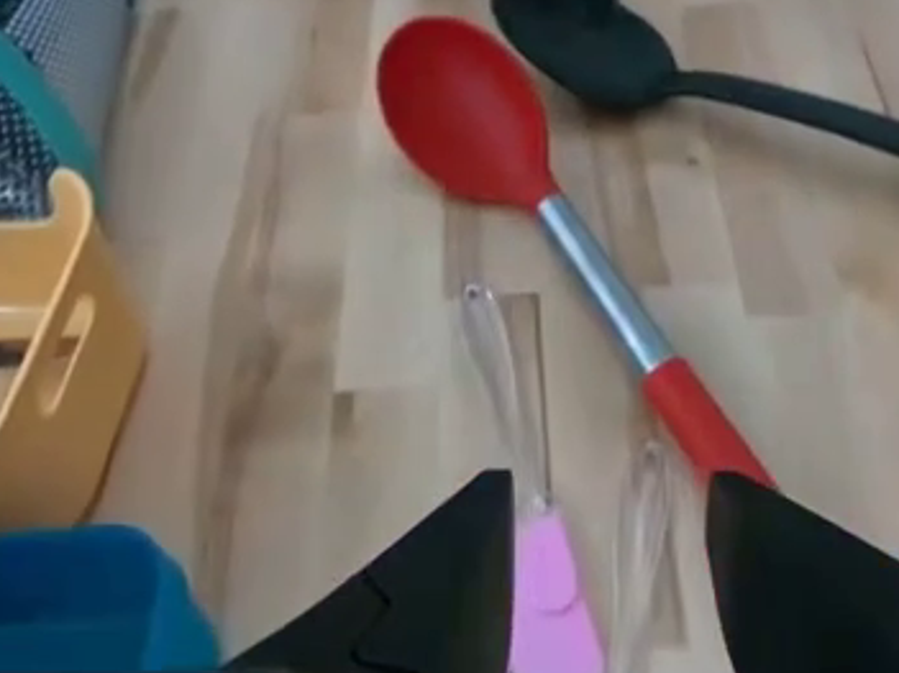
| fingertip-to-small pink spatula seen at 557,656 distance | 188 millimeters. |
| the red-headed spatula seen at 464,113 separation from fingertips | 317 millimeters. |
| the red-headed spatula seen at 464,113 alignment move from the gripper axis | 46 millimeters left, then 31 millimeters up. |
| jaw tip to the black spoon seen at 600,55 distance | 346 millimeters. |
